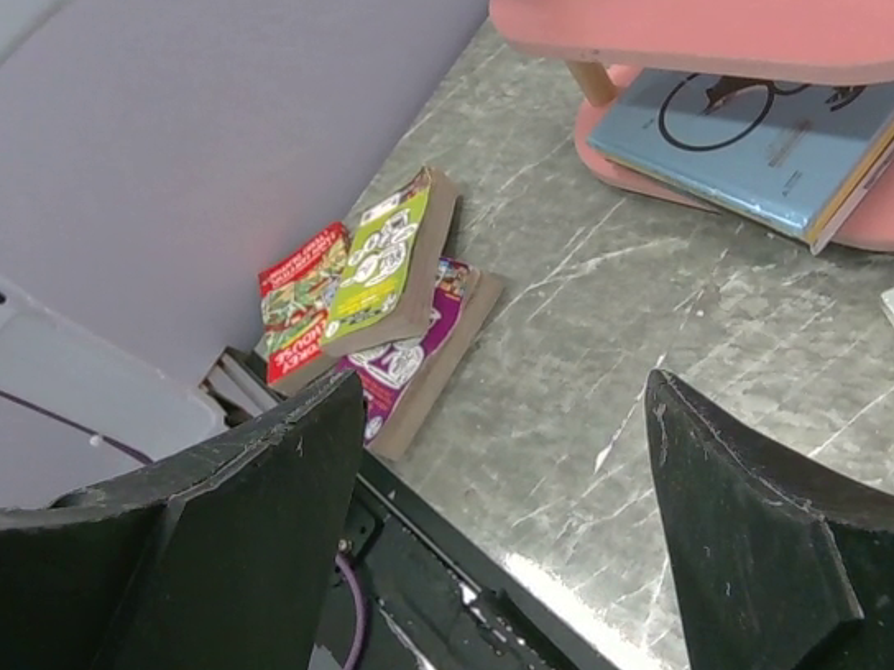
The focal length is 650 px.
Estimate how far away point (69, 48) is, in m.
0.625
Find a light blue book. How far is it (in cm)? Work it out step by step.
Pixel: (781, 153)
Edges: (606, 156), (885, 164)
Apparent span = sqrt((885 - 606)^2 + (164 - 156)^2) = 279 px
Real span ≈ 21.0 cm
Distance from the camera = focal length * real span / apparent span = 650 * 21.0 / 279 = 48.9 cm
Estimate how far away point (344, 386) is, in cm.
13.2
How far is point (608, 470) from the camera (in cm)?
50.1
